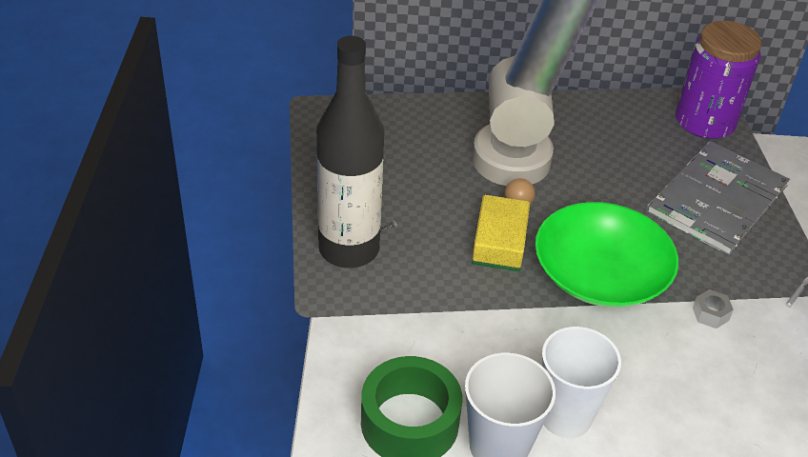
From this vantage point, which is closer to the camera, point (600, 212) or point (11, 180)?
point (600, 212)

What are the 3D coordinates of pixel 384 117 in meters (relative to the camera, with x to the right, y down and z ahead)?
(-0.028, -0.158, 1.485)

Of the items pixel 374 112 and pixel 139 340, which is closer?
pixel 374 112

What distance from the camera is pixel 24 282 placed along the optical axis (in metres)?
2.045

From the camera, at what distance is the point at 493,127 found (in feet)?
4.358

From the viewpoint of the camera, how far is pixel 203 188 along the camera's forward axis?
2.261 metres

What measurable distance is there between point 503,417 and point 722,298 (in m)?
0.321

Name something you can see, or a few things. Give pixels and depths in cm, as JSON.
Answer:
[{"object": "ball", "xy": [520, 190], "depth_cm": 133.3}]

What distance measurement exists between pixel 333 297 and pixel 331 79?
1.399m

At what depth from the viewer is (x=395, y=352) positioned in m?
1.183

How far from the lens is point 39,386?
105.5 centimetres

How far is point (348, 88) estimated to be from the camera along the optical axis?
3.642 ft

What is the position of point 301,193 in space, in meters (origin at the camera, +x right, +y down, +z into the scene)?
(-0.134, -0.045, 1.364)

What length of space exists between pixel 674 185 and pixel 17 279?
1308 mm

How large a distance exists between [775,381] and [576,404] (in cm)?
27.4

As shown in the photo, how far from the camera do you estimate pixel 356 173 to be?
3.826 ft

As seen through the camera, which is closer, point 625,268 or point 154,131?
point 625,268

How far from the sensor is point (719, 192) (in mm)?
1383
